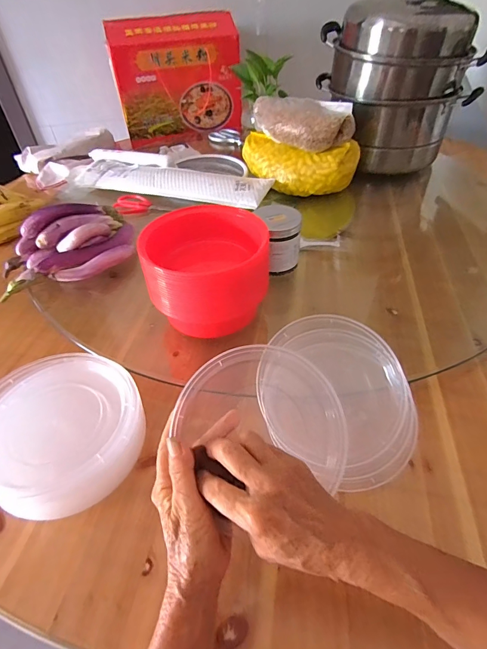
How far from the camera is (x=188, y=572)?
0.914ft

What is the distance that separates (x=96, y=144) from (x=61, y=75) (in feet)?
2.725

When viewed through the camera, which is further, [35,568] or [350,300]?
[350,300]

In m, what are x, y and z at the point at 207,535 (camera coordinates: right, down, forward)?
(-0.028, 0.166, 0.286)

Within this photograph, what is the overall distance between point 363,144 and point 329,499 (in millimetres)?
855

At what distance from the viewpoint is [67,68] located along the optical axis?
1624 mm

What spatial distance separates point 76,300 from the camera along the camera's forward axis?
0.653 m

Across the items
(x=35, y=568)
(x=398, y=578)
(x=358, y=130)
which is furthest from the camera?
(x=358, y=130)

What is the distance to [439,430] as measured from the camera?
1.431 feet

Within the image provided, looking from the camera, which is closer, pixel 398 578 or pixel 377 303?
pixel 398 578

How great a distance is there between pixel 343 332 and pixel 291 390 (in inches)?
4.63

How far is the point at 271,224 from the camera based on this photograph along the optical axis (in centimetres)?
56.8

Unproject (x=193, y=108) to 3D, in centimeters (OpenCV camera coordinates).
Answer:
(-16.2, -69.3, 116.3)

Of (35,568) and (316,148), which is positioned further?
(316,148)

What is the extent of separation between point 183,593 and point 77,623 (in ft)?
0.414

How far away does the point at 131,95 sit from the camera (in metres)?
1.089

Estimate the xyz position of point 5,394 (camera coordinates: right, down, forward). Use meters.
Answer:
(-0.278, 0.081, 0.424)

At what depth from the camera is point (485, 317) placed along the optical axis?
56.5 cm

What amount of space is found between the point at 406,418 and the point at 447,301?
27.4 cm

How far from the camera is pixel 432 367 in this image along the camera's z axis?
0.504 metres

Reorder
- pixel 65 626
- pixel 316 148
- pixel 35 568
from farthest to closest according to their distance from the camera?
pixel 316 148
pixel 35 568
pixel 65 626

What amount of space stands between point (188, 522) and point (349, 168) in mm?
739

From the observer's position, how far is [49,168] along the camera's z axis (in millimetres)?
1032
